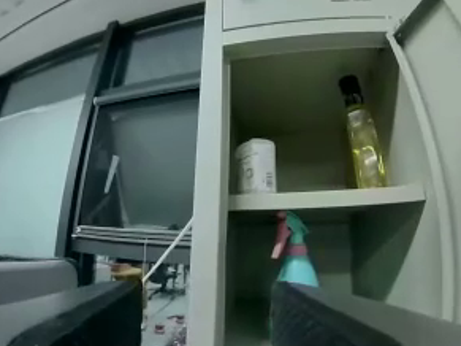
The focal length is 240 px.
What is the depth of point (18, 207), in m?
1.418
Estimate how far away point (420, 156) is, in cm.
24.9
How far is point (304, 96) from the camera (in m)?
0.450
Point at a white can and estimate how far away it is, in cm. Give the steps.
Position in the image: (254, 169)
Edge pixels: (254, 138), (257, 192)
Size in the image = √((257 - 254)² + (192 - 138)²) = 54 px
Actual size ≈ 7.8 cm
Depth = focal length · actual size / size in the image = 240 · 7.8 / 54 = 34.7 cm
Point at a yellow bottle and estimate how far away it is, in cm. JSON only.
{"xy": [361, 134], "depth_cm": 32.2}
